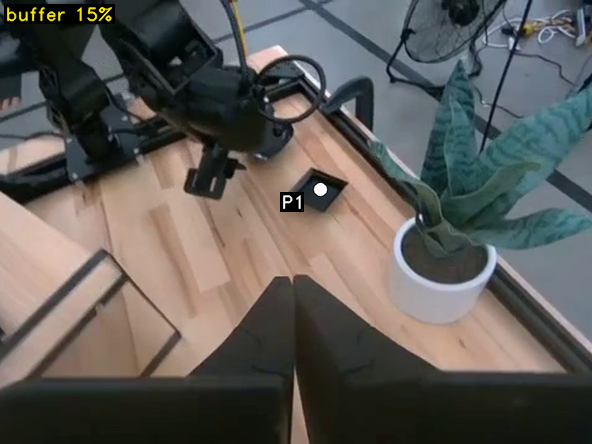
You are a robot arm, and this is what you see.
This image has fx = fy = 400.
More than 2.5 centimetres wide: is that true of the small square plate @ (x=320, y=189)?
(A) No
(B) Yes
(B)
